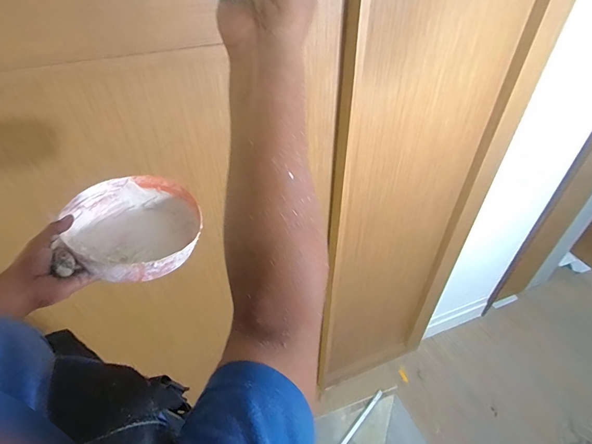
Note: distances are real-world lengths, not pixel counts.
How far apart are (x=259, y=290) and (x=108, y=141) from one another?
87.6 cm

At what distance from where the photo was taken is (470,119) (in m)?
1.43

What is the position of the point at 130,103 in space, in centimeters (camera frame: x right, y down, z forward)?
(-44.5, -31.8, 91.8)

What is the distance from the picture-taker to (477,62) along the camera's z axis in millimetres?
1281

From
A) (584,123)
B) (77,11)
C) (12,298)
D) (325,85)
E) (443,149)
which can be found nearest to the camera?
(12,298)

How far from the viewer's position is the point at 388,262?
1.97 meters

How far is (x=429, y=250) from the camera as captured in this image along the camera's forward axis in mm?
1925

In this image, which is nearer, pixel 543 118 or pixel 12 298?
pixel 12 298

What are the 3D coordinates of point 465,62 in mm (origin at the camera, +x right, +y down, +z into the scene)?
(628, -591, 1266)

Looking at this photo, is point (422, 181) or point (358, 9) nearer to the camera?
point (358, 9)

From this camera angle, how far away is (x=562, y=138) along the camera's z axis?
2.03m

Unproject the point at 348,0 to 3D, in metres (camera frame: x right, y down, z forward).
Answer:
(0.141, -0.591, 0.912)

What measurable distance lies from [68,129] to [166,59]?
0.32 m

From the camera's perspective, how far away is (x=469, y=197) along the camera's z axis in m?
1.70

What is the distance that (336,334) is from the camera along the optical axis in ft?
7.30

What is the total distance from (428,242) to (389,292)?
0.45m

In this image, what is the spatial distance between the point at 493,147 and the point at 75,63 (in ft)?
5.19

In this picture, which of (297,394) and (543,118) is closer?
(297,394)

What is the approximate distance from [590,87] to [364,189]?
1.43 m

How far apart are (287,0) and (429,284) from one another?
2174mm

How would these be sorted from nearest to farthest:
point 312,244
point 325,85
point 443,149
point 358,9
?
1. point 312,244
2. point 358,9
3. point 325,85
4. point 443,149

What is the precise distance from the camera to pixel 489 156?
155.2cm

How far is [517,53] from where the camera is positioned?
4.291 feet
